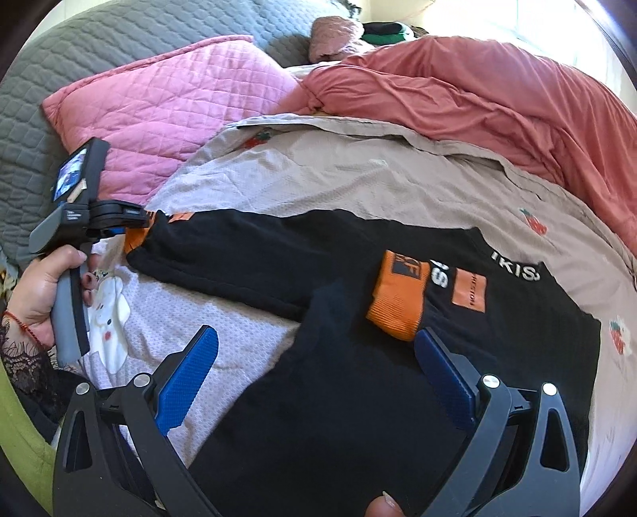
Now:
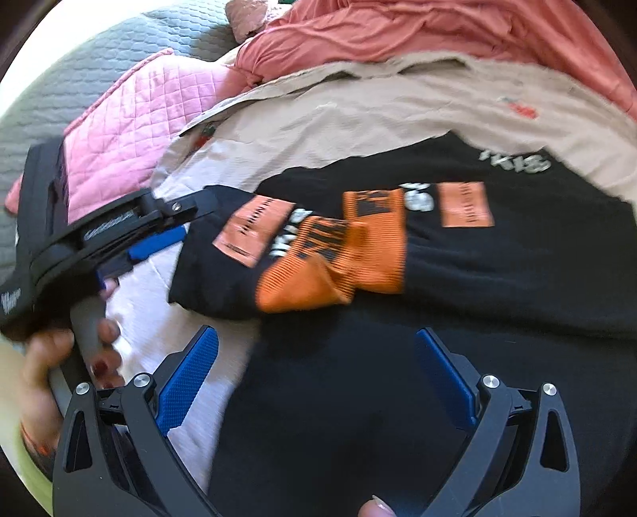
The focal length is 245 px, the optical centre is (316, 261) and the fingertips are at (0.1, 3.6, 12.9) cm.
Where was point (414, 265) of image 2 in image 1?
[426, 324]
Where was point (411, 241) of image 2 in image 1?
[427, 306]
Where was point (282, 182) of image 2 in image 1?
[333, 220]
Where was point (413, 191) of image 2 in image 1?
[437, 269]
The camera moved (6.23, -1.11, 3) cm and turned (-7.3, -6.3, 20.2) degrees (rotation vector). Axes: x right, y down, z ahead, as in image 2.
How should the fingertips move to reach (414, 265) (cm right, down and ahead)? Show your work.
Match in image 1: (426, 324)
Lens distortion: too large to triangulate
Estimated depth ≈ 15.2 cm
Right of the camera ≈ 6.5 cm
Down from the camera ≈ 0.3 cm
From the fingertips = (right, down, depth) − fingertips = (6.5, 0.3, 15.2) − (0.1, 3.6, 12.9) = (6.4, -3.3, 2.3) cm
Would closing now pinch that exact spot? no
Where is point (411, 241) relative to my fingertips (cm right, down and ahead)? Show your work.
Match in image 1: (427, 306)
Lens distortion: too large to triangulate
Estimated depth ≈ 17.0 cm
Right of the camera ≈ 7.0 cm
Down from the camera ≈ -1.5 cm
From the fingertips = (right, down, depth) − fingertips = (7.0, -1.5, 17.0) − (0.1, 3.6, 12.9) = (6.9, -5.1, 4.1) cm
Would closing now pinch that exact spot? no
